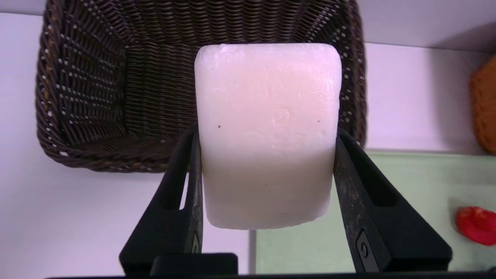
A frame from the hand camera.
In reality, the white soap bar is 6.3cm wide.
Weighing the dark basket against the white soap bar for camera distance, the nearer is the white soap bar.
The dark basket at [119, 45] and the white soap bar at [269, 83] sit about 27.9cm from each other.
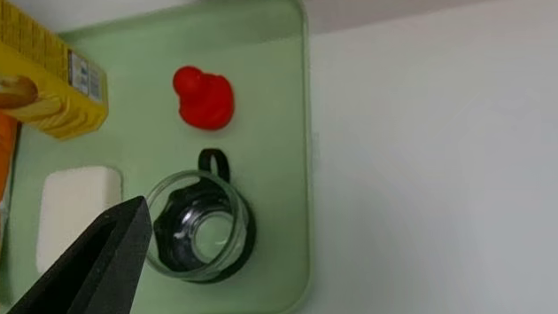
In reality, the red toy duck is 4.0cm wide.
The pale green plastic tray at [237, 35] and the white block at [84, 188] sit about 17.5cm from each other.
